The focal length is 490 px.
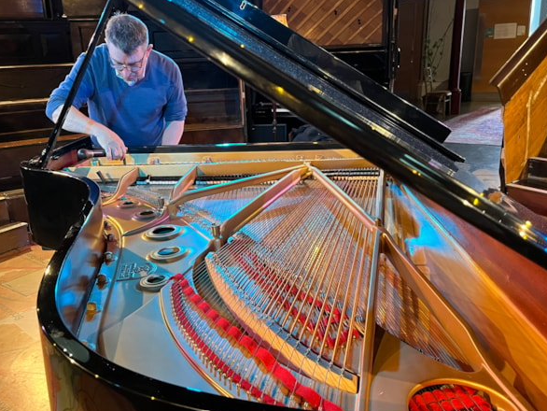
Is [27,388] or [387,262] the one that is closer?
[387,262]

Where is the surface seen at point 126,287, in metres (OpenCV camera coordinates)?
(-0.46, 0.25, 1.49)

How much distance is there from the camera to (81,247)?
147 centimetres

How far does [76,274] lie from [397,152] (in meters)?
0.95

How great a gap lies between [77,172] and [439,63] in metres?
10.9

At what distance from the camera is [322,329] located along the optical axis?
4.25 ft

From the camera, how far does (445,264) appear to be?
5.50 ft

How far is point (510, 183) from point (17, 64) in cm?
503

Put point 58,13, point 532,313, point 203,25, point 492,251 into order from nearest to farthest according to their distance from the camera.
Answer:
1. point 203,25
2. point 532,313
3. point 492,251
4. point 58,13

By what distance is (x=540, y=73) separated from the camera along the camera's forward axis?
4.30 m

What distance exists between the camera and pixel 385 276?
161 cm

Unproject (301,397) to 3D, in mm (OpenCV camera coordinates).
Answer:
(59, 403, 1026)

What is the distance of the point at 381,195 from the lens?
2.12 m

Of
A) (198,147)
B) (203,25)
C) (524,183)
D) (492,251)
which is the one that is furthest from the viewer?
(524,183)

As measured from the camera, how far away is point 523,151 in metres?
4.45

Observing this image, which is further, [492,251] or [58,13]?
[58,13]

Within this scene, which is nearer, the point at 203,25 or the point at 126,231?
the point at 203,25

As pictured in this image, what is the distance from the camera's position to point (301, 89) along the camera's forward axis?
1.00m

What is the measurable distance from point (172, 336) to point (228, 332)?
0.48 ft

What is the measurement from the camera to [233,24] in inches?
52.3

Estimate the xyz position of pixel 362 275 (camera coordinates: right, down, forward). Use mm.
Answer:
(281, 220, 1550)

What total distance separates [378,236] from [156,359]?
2.57 ft

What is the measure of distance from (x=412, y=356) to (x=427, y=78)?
1118cm
